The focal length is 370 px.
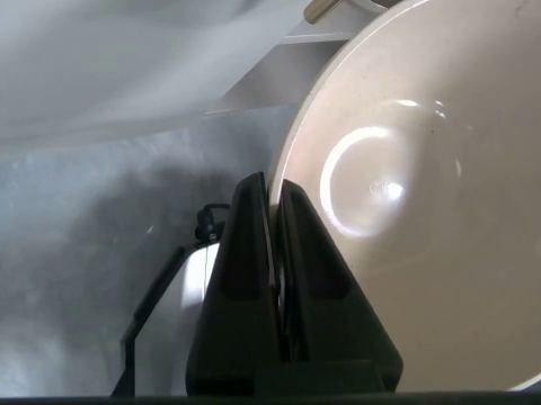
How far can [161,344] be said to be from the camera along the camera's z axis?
1.564 feet

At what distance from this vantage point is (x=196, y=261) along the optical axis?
49.3 centimetres

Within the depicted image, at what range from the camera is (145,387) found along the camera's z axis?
47.1 cm

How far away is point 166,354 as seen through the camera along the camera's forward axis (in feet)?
1.567

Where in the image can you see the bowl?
[446,192]

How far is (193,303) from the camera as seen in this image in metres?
0.492
